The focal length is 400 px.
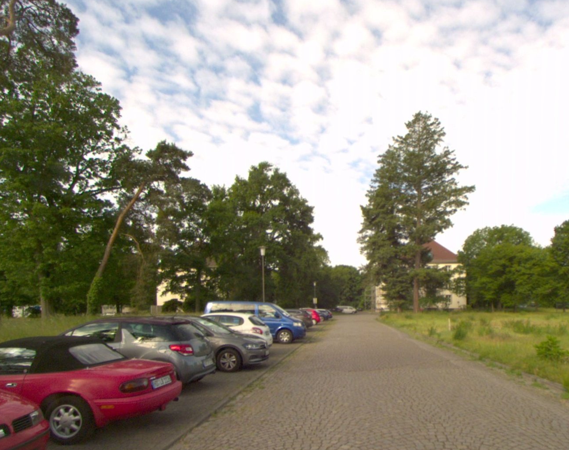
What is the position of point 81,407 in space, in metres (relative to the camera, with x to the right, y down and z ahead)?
(-2.32, 2.11, 4.66)

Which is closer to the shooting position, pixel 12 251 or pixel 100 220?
pixel 12 251

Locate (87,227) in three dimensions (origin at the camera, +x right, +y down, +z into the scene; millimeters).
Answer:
(-19718, 661, 45286)

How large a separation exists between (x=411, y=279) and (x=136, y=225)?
36865mm

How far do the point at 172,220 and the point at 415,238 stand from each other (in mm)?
31435

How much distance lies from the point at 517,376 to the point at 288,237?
6965cm

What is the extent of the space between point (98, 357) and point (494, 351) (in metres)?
10.8

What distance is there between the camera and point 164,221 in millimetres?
44697

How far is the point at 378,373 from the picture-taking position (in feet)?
30.4

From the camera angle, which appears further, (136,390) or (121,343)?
(121,343)

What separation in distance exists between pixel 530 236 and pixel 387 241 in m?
34.7

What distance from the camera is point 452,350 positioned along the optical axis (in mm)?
13818

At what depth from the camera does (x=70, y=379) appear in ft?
16.5

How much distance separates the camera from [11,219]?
41.2 metres

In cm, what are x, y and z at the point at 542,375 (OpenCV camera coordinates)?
(555, 311, 744)

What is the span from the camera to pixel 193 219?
57688mm

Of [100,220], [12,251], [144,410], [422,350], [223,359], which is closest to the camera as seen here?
[144,410]

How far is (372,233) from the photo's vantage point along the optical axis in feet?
205

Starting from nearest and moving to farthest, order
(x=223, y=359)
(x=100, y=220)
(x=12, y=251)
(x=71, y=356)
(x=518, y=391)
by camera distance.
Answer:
(x=71, y=356)
(x=518, y=391)
(x=223, y=359)
(x=12, y=251)
(x=100, y=220)

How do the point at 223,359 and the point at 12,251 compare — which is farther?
the point at 12,251

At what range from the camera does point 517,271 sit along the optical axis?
174 feet

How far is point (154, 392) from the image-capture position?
5260 millimetres

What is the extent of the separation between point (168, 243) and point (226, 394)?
4061 cm
